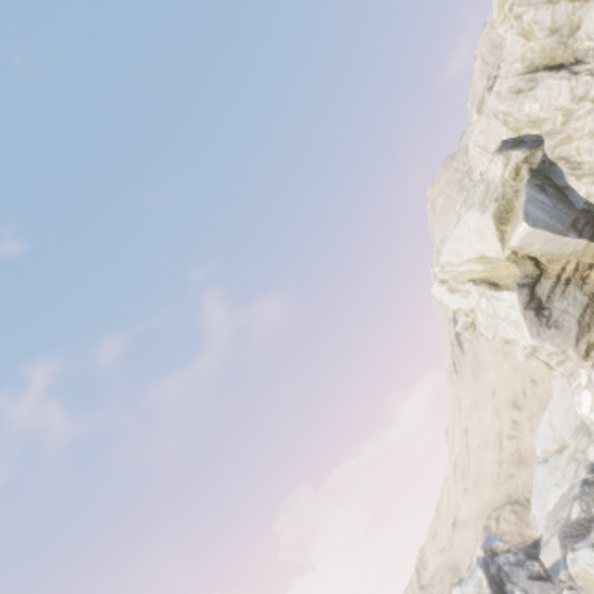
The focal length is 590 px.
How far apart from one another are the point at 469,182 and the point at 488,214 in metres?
4.16

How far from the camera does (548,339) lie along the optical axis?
81.9ft

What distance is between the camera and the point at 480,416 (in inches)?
2444

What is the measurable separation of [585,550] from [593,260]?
11080 millimetres

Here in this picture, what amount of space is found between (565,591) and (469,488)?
127 feet

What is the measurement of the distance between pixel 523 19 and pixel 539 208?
307 inches

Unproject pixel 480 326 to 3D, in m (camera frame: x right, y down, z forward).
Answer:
(8.97, 1.35, 28.78)

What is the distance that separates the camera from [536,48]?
78.4 feet

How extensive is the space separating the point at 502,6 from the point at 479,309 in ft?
48.6

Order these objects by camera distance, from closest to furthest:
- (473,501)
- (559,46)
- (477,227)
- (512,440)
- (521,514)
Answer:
(559,46)
(477,227)
(521,514)
(512,440)
(473,501)

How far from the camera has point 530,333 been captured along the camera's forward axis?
25.2 metres

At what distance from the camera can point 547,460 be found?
32.9 m

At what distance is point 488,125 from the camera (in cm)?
2683

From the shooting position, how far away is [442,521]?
68.6 m

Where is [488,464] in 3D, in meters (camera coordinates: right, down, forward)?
(17.42, 14.97, 54.21)

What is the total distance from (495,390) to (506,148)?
38718mm

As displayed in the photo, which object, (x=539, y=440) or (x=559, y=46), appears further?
(x=539, y=440)

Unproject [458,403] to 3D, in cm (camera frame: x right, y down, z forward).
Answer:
(2014, 1294, 7359)

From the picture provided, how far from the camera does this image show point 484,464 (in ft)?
182

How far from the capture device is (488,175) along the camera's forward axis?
25759 millimetres

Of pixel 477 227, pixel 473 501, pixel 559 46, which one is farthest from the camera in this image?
pixel 473 501

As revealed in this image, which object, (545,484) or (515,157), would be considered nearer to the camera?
(515,157)

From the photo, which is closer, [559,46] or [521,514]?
[559,46]
